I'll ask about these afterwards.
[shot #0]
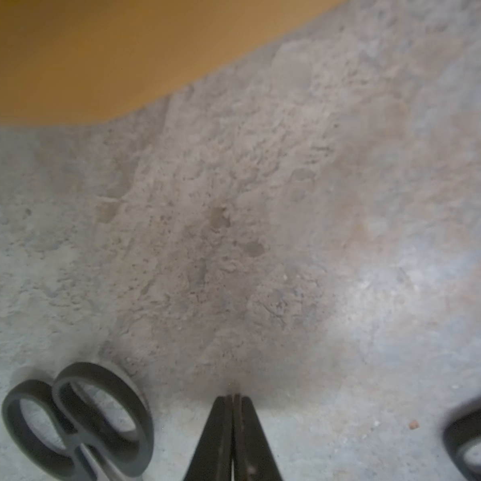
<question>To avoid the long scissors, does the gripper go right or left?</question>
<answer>Right</answer>
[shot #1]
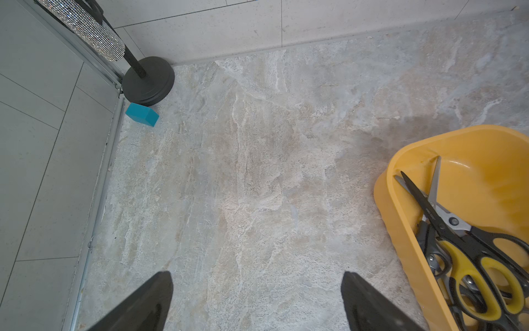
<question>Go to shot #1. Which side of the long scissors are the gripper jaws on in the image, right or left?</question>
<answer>Left</answer>
